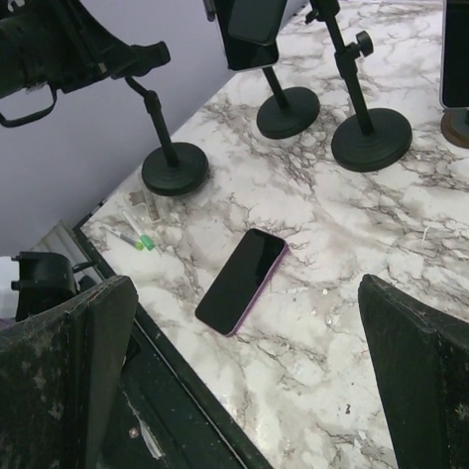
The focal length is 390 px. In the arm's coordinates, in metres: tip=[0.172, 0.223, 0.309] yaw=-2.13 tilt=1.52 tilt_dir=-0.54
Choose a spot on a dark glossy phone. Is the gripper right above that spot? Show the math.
Dark glossy phone: at (258, 12)
Where the gripper would land: (376, 427)
Offset right in the picture ≈ -0.009 m
Offset up in the picture ≈ 0.319 m
Picture right, in the arm's axes = (cos(yaw), sin(yaw)) = (cos(-2.13), sin(-2.13)) = (-0.531, -0.848)
Picture up, in the arm's axes = (-sin(yaw), cos(yaw)) = (0.848, -0.531)
Move = offset right × picture right + offset up × picture up = -0.009 × (-0.531, -0.848) + 0.319 × (0.848, -0.531) = (0.275, -0.162) m
Target = tip + move = (0.172, 0.223) + (0.275, -0.162) = (0.447, 0.061) m
Length of the move = √(0.275² + (-0.162)²) = 0.319 m
Lined up (within 0.02 m)? 0.319 ≥ 0.02, so no
